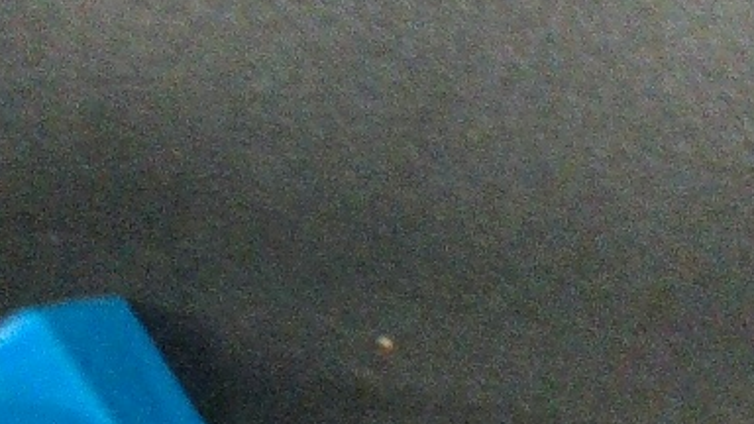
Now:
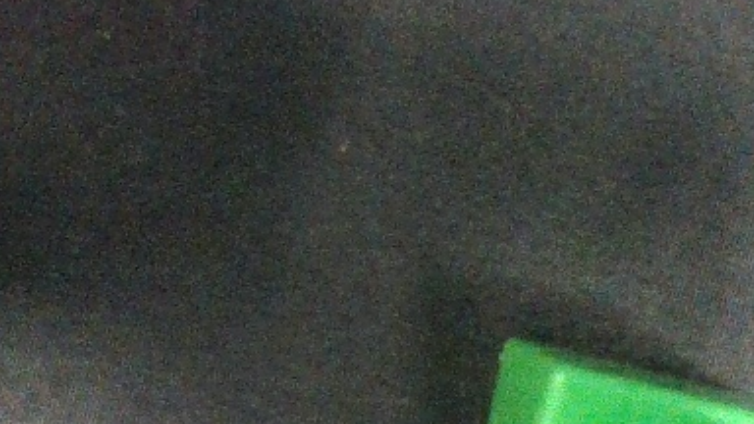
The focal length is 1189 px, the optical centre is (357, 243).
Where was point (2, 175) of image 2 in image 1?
out of view
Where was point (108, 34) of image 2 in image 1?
out of view
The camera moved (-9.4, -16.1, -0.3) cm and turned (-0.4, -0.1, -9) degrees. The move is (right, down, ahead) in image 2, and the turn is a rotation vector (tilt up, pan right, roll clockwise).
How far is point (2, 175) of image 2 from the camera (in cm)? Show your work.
Match in image 1: out of view, so can't triangulate
Depth by eye ≈ 15.0 cm
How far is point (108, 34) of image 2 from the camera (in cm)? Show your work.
Match in image 1: out of view, so can't triangulate
Depth by eye ≈ 15.0 cm
